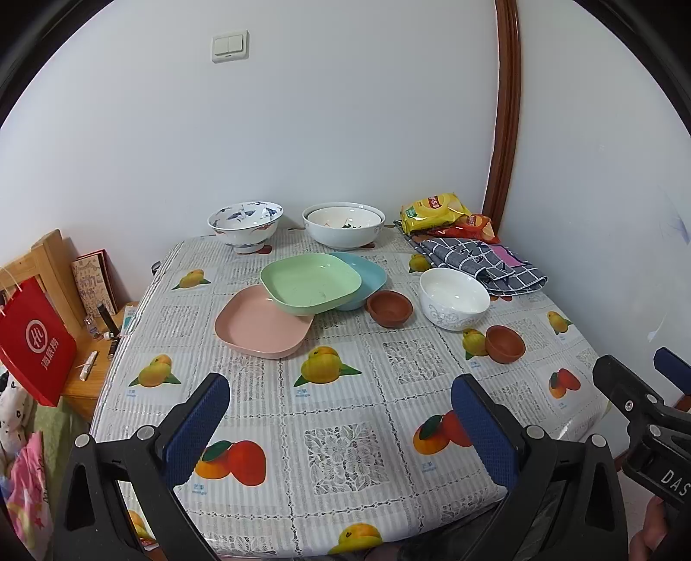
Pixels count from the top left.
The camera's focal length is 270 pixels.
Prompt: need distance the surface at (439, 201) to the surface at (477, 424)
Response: 662 mm

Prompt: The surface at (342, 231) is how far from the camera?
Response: 533 mm

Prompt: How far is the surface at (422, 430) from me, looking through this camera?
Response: 270 mm

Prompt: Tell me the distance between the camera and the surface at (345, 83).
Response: 502 mm

